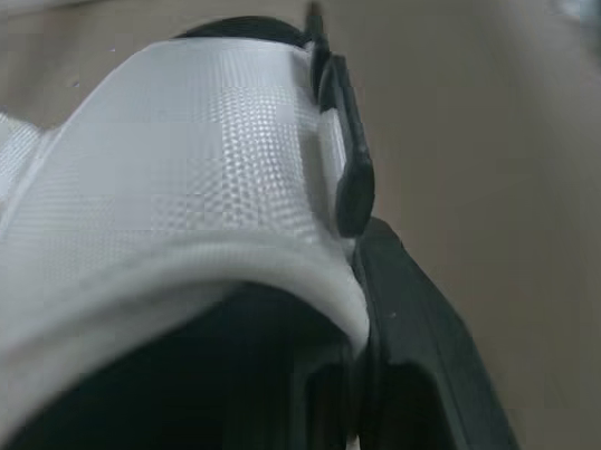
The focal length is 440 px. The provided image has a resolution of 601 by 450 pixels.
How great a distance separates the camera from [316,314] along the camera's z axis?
0.062 meters

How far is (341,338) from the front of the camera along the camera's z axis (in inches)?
2.40

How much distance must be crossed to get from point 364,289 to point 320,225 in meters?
0.012

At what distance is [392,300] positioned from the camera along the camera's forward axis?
0.064 metres

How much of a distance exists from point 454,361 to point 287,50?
6.8cm

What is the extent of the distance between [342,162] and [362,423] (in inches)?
1.57

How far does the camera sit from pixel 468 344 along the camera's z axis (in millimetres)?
62

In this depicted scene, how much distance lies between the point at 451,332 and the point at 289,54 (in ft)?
0.206

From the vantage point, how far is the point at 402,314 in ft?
0.207

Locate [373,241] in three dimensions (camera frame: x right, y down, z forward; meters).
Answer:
(0.012, 0.003, 0.071)

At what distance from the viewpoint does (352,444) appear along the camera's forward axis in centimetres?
6.9

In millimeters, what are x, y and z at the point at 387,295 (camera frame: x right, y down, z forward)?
(13, 10, 65)

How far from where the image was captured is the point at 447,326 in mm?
63

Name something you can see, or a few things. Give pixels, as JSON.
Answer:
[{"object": "white band", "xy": [194, 168]}]

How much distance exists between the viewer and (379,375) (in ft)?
0.204
